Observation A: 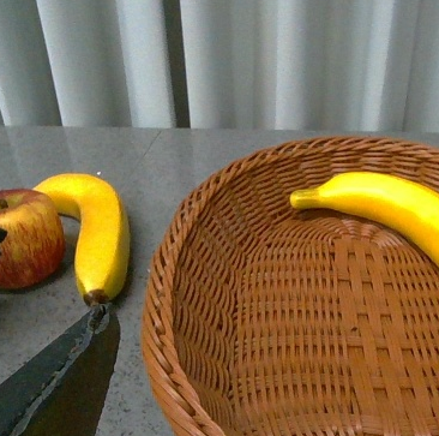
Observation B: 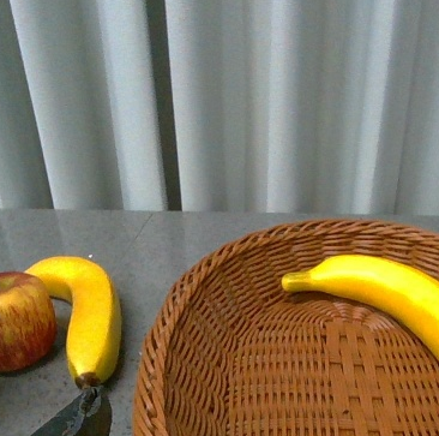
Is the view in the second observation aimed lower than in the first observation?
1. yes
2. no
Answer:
2. no
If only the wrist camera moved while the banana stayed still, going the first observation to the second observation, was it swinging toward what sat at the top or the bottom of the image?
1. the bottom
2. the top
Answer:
2. the top
